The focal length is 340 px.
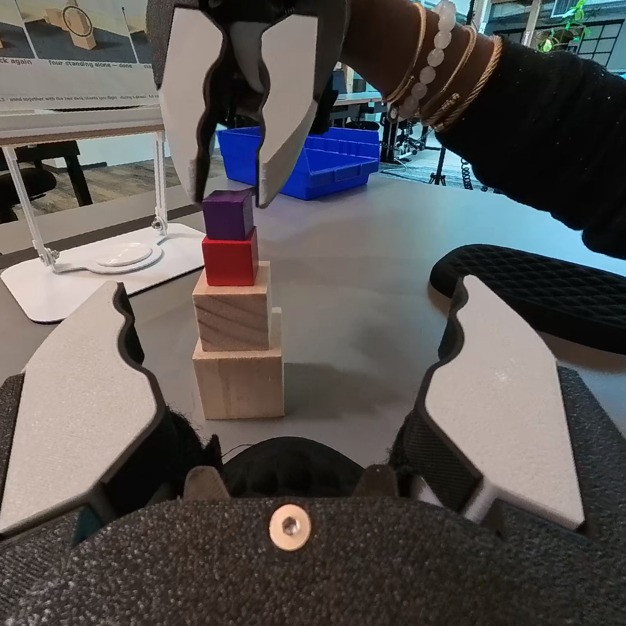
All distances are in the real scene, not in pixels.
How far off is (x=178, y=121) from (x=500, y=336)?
161 millimetres

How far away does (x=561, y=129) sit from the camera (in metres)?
0.240

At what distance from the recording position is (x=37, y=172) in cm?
168.7

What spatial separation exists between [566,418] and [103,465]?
90 mm

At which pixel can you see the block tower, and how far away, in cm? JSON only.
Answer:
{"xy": [236, 345], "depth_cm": 19.1}

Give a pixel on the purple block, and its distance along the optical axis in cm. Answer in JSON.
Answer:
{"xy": [227, 216], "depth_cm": 16.0}

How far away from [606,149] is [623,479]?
0.271 meters

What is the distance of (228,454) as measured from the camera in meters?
0.199

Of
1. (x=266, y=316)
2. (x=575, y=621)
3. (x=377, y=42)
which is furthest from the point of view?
(x=377, y=42)

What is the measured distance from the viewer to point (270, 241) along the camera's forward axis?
459 millimetres

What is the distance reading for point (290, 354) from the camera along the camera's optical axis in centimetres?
27.0

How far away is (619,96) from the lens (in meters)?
0.233

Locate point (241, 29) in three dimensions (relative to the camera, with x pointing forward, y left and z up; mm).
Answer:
(169, 39, 152)

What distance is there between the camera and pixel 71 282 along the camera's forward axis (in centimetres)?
34.8

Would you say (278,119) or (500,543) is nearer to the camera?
(500,543)

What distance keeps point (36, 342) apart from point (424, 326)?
32.7 centimetres

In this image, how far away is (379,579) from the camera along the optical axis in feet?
0.157

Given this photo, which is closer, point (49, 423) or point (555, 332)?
point (49, 423)

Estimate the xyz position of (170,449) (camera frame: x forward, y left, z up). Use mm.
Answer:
(76, 32, -30)
